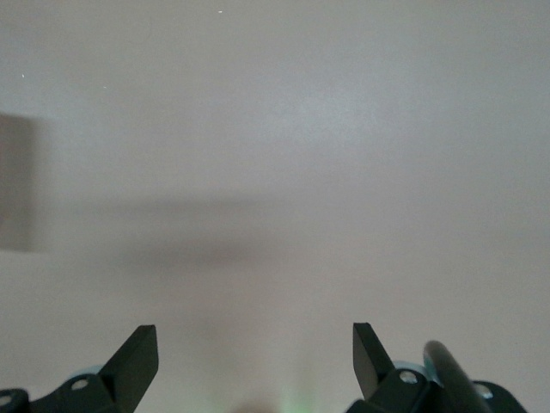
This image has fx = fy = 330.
> Work out how far the spot at [305, 167] is from the camera's viewpoint. No need to be exact. Tell me briefly.
Somewhere near 0.61 meters.
> Determine the distance from the spot at [346, 382] to the spot at [473, 327]. No need to be exact. Tell me briefly.
Around 0.28 meters.
> How far do you reckon the spot at [82, 207] is from the spot at [305, 167]? No need to be exact. Tell me briefly.
About 0.43 meters apart.
> At what distance from the camera does the spot at [346, 382] appear? No need to be exact. Tell me briefly.
About 0.69 meters from the camera.
> How far does the camera sit from the spot at [27, 89]? No need to be exact. Tell me briefly.
Estimated at 0.58 meters.
> Could you work out the distance between the spot at [27, 89] and the spot at [65, 108]? No need to be exact. Answer in a sentence.
It comes to 0.07 meters.
> Range to the spot at [82, 207]? No need to be exact. Answer in a sentence.
That's 0.62 meters.
> please estimate depth for the spot at [180, 157]
No need to be exact. Answer in a sentence.
I'd say 0.61 meters.
